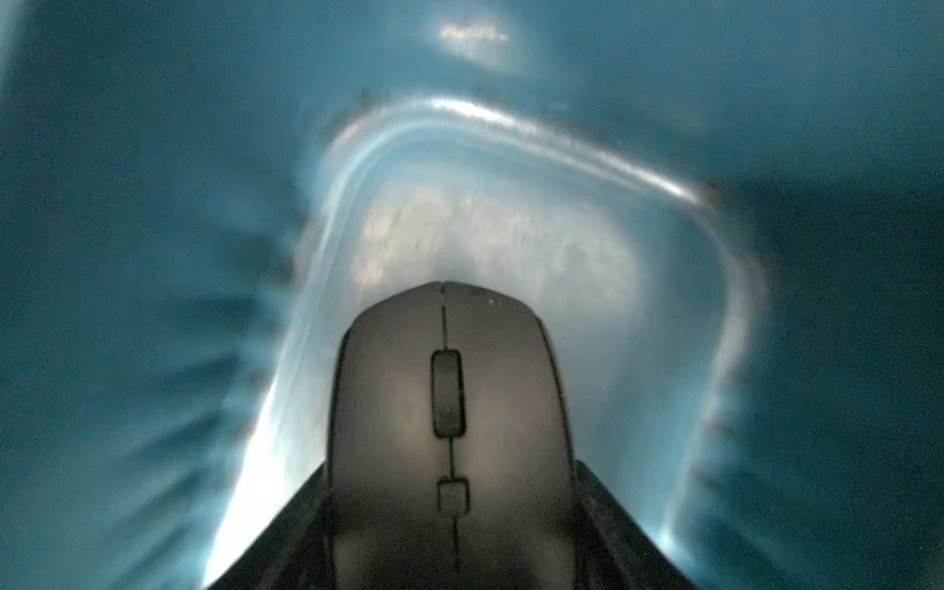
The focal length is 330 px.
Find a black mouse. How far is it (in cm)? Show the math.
Position in the image: (450, 461)
Edges: (328, 435), (569, 435)
Size in the image = 569 - 328 = 241 px
True size ≈ 4.9 cm
Depth = focal length · true size / size in the image = 330 · 4.9 / 241 = 6.7 cm
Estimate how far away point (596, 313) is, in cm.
10.2
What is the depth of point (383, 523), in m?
0.065
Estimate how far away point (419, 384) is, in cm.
6.8
